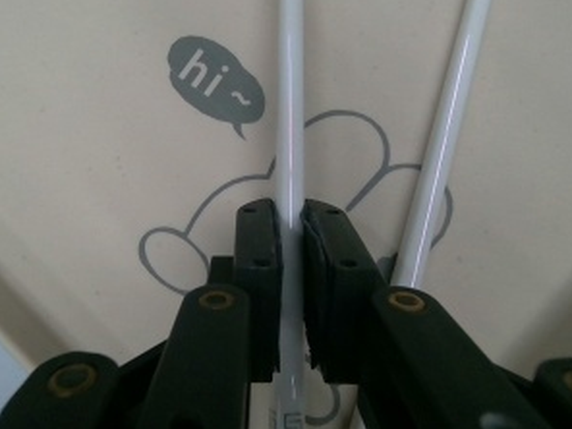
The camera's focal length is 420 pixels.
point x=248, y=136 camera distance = 12 cm
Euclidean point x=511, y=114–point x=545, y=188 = 2 cm
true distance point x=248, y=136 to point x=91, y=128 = 4 cm
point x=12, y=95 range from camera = 11 cm
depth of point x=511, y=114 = 12 cm
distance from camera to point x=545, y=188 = 12 cm
